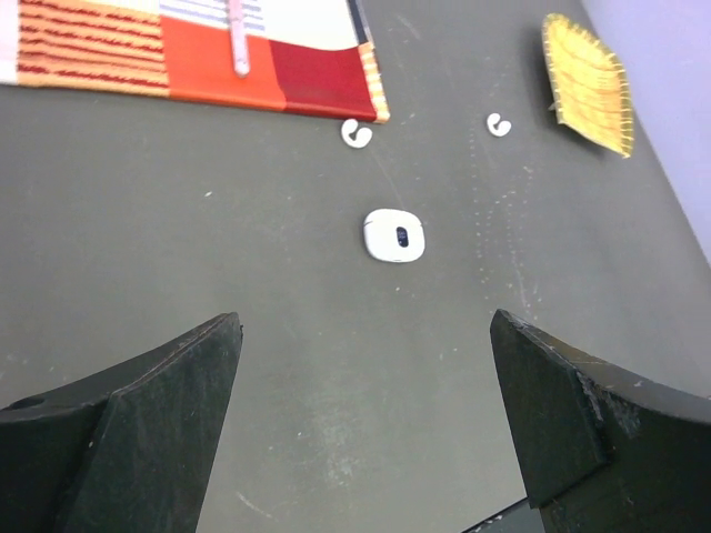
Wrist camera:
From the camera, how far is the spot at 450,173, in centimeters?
45.0 cm.

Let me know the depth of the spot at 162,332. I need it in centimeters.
27.7 cm.

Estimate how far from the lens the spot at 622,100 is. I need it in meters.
0.628 m.

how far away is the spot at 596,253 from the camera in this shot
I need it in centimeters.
51.8 cm.

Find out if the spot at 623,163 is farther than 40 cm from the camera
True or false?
True.

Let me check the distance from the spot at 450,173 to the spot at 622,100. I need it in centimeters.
37.1 cm.

